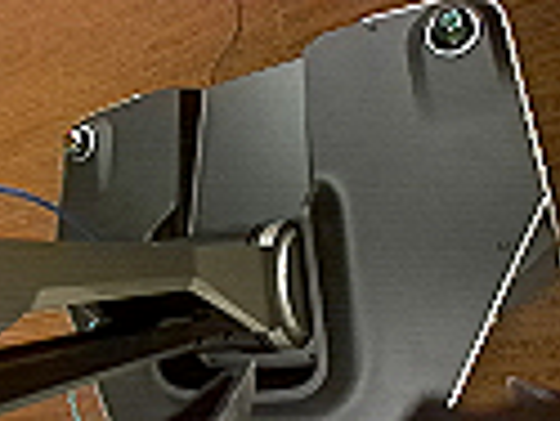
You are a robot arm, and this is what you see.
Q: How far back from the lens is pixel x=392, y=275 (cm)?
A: roughly 38.4 cm
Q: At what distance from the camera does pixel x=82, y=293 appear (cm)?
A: roughly 21.8 cm
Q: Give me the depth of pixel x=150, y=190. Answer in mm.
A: roughly 568 mm
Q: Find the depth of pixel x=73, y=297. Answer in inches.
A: roughly 8.5 in
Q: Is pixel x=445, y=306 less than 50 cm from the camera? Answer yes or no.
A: yes
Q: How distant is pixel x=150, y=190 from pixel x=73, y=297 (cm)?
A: roughly 36.6 cm
